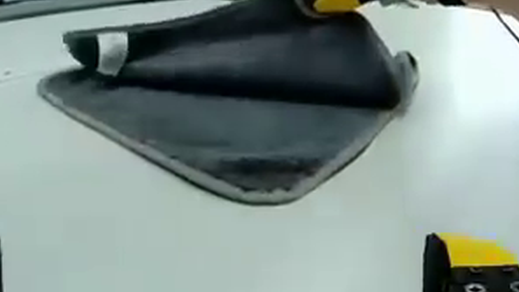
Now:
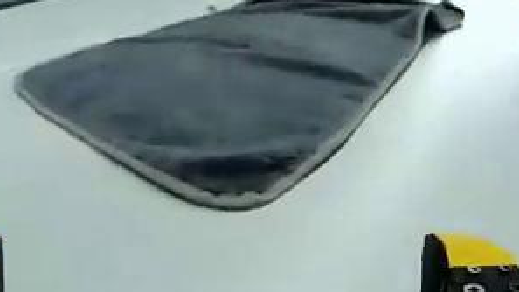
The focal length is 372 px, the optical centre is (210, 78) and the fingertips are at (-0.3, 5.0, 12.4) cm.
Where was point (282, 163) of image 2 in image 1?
[306, 165]
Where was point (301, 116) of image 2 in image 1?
[322, 124]
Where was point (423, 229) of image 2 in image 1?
[426, 231]
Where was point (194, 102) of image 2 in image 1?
[221, 107]
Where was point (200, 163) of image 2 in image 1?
[229, 163]
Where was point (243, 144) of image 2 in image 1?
[271, 147]
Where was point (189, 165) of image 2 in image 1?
[219, 164]
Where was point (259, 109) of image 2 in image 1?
[282, 116]
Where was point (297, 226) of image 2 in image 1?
[312, 230]
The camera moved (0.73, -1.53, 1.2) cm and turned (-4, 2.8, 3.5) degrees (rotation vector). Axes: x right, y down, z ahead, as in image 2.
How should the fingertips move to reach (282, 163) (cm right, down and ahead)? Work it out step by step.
Match in image 1: (306, 165)
Lens distortion: small
Corrected for the turn = (306, 165) rotated by (4, -2.8, -3.5) degrees = (290, 132)
Disparity in y = 132 − 163 = -31 px
Pixels from centre = 132 − 78 = 54 px
Depth = (focal length × move down − pixels from centre × move ahead) ÷ disparity = (372 × (-1.53) − 54 × 1.2) ÷ (-31) = (-569.16 − 64.8) ÷ (-31) = -633.96 ÷ (-31) = 20.5 cm
Right of the camera ≈ 4.1 cm
Down from the camera ≈ 4.8 cm
From the fingertips = (right, down, depth) − fingertips = (4.1, 4.8, 20.5) − (-0.3, 5.0, 12.4) = (4.4, -0.2, 8.1) cm
If I closed now, would that point be between the fingertips? no
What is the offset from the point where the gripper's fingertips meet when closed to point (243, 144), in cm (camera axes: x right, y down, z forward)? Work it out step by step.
Match in image 1: (271, 147)
Lens distortion: small
Corrected for the turn = (271, 147) rotated by (4, -2.8, -3.5) degrees = (255, 117)
Disparity in y = 117 − 144 = -27 px
Pixels from centre = 117 − 78 = 39 px
Depth = (focal length × move down − pixels from centre × move ahead) ÷ disparity = (372 × (-1.53) − 39 × 1.2) ÷ (-27) = (-569.16 − 46.8) ÷ (-27) = -615.96 ÷ (-27) = 22.8 cm
Right of the camera = (x − centre x) × depth ÷ focal length = (243 − 210) × 22.8 ÷ 372 = 2.0 cm
Down from the camera = (y − centre y) × depth ÷ focal length = (144 − 78) × 22.8 ÷ 372 = 4.0 cm
From the fingertips = (right, down, depth) − fingertips = (2.0, 4.0, 22.8) − (-0.3, 5.0, 12.4) = (2.3, -1.0, 10.4) cm
If I closed now, would that point be between the fingertips? no
